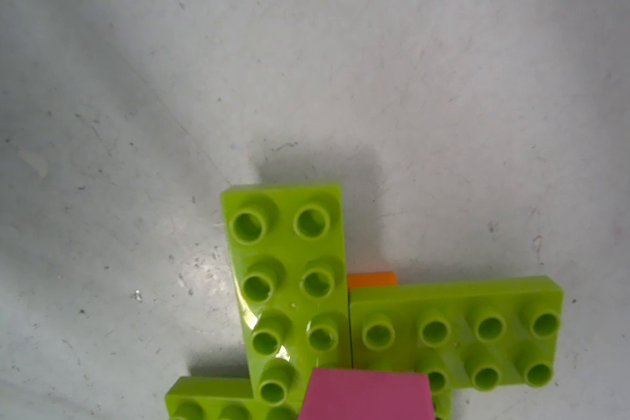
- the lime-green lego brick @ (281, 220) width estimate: 30 mm.
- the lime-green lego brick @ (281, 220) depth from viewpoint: 93 mm.
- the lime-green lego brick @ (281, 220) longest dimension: 61 mm.
